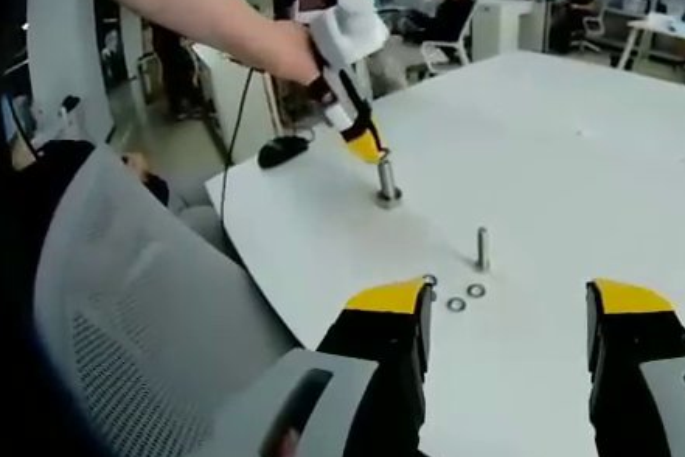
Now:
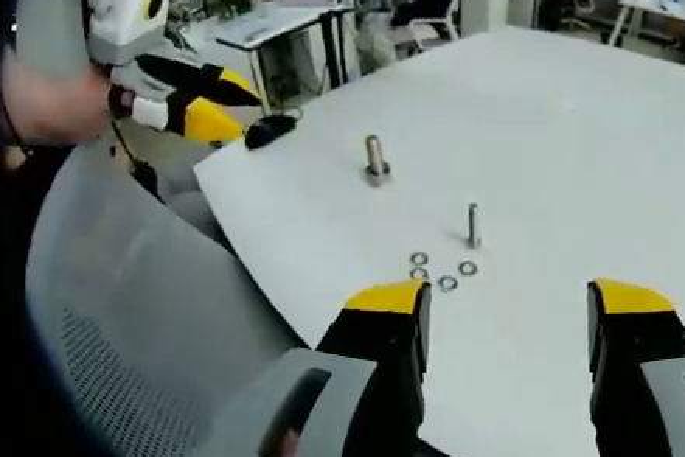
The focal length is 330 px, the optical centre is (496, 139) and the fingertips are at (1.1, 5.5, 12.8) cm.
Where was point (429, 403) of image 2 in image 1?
[429, 404]
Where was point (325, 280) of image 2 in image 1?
[333, 298]
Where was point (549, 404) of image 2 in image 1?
[549, 419]
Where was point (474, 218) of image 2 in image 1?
[483, 241]
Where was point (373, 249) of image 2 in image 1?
[381, 269]
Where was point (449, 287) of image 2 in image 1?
[457, 309]
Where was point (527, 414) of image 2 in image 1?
[528, 429]
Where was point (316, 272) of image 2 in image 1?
[325, 290]
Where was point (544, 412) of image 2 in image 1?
[544, 427]
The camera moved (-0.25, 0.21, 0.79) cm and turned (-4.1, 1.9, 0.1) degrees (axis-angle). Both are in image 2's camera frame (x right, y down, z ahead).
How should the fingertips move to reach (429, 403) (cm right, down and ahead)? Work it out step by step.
Same point in image 1: (429, 404)
Lens distortion: too large to triangulate
Estimated depth ≈ 19.1 cm
Right of the camera ≈ -5.2 cm
Down from the camera ≈ 20.5 cm
From the fingertips = (right, down, depth) − fingertips = (-5.2, 20.5, 19.1) − (1.1, 5.5, 12.8) = (-6.3, 15.0, 6.3) cm
Would the fingertips close on that exact spot? no
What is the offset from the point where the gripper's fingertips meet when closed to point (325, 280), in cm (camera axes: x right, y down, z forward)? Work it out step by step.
Same point in image 1: (333, 298)
Lens distortion: too large to triangulate
Estimated depth ≈ 28.2 cm
Right of the camera ≈ -17.5 cm
Down from the camera ≈ 14.4 cm
From the fingertips = (right, down, depth) − fingertips = (-17.5, 14.4, 28.2) − (1.1, 5.5, 12.8) = (-18.6, 8.9, 15.4) cm
Would the fingertips close on that exact spot? no
